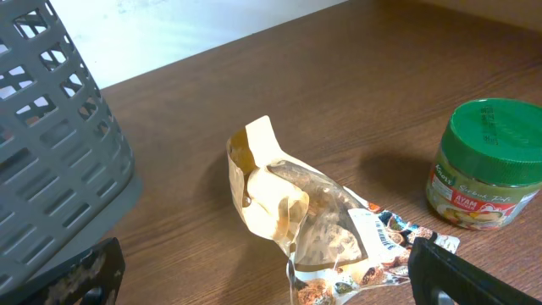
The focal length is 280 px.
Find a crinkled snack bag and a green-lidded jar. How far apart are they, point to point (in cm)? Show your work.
Crinkled snack bag: pixel (314, 221), depth ≈ 20.6 cm
Green-lidded jar: pixel (487, 165), depth ≈ 17.5 cm
Gap in the image plane ≈ 11.5 cm
Depth gap = 20.6 - 17.5 = 3.1 cm
Straight-line distance = sqrt(gap in the image plane^2 + depth gap^2) = sqrt(11.5^2 + 3.1^2) = 11.9 cm
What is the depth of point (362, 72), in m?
0.41
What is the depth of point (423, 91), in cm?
35.7
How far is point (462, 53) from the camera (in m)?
0.40
